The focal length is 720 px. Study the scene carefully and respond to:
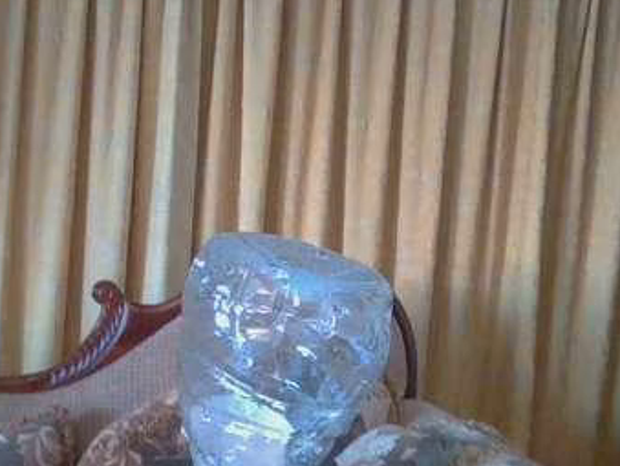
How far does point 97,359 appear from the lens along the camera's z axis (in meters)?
1.753

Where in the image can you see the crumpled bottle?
[280, 370]

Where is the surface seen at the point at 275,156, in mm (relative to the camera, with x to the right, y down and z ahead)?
(-120, -248, 2405)

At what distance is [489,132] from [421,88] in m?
0.276

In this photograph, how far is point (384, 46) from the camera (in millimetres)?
2484

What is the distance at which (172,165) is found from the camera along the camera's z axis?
2.287 m

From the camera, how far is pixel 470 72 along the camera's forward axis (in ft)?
8.297

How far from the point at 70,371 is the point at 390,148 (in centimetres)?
130.1

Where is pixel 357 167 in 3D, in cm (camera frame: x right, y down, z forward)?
(15.0, -21.3, 246.6)

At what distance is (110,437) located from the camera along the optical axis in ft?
4.887

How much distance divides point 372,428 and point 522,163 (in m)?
1.360

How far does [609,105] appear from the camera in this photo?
2628 mm

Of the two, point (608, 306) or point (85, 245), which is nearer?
point (85, 245)

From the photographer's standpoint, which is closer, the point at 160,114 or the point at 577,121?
the point at 160,114

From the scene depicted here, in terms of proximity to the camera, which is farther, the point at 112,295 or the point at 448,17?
the point at 448,17

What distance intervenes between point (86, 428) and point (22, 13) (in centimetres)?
136.9

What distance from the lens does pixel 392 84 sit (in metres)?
2.485

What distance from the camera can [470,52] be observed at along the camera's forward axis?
99.62 inches
